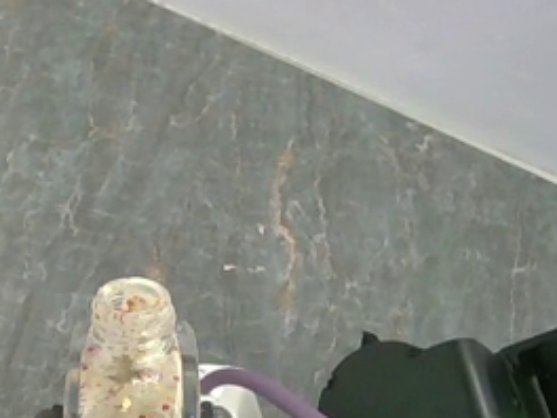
In camera coordinates, point column 148, row 36 has a depth of 78 centimeters.
The distance between the lens and point column 545, row 252 is 72 centimeters.
The direct distance between point column 91, row 222 and point column 545, row 252 works out to 37 centimeters.
Along the camera's viewing axis, point column 117, row 60 is 76 centimeters out.
Measured point to point, point column 117, row 60 and point column 304, row 389 are 35 centimeters apart.
Relative to the camera, point column 304, row 389 sits at a depth of 59 centimeters.
